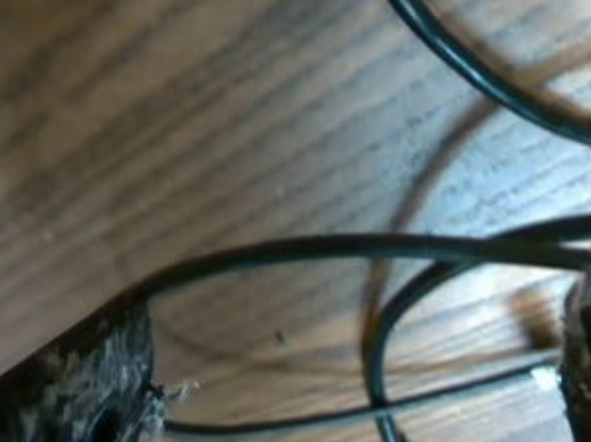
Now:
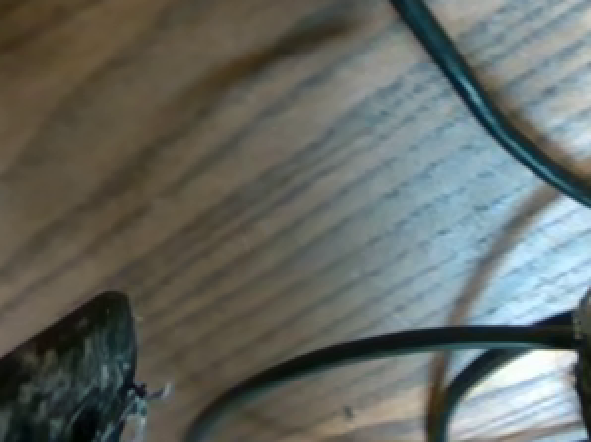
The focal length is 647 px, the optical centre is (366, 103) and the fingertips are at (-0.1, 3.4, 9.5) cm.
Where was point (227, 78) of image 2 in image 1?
out of view
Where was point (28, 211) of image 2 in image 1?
out of view
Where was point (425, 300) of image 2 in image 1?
[357, 220]
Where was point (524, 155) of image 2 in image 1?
[459, 63]
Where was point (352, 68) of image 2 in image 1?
out of view
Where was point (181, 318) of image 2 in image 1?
[94, 236]
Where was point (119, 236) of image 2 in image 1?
[19, 147]
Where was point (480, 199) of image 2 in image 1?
[413, 111]
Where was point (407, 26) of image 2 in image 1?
out of view
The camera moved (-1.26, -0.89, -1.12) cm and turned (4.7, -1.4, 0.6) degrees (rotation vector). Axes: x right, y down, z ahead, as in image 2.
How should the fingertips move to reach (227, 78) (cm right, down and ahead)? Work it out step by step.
Same point in image 1: out of view, so can't triangulate
Depth ≈ 12.7 cm
Right of the camera = (x - centre x) * depth / focal length = (227 - 366) * 12.7 / 647 = -2.7 cm
Down from the camera = (y - centre y) * depth / focal length = (78 - 103) * 12.7 / 647 = -0.5 cm
Offset = (right, down, depth) - fingertips = (-2.7, -0.5, 12.7) - (-0.1, 3.4, 9.5) = (-2.6, -3.9, 3.2) cm
Would closing now pinch that exact spot? no
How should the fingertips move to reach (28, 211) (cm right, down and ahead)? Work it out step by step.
Same point in image 1: out of view, so can't triangulate
Depth ≈ 13.7 cm
Right of the camera = (x - centre x) * depth / focal length = (28 - 366) * 13.7 / 647 = -7.2 cm
Down from the camera = (y - centre y) * depth / focal length = (211 - 103) * 13.7 / 647 = 2.3 cm
Offset = (right, down, depth) - fingertips = (-7.2, 2.3, 13.7) - (-0.1, 3.4, 9.5) = (-7.1, -1.1, 4.2) cm
Would closing now pinch that exact spot? no
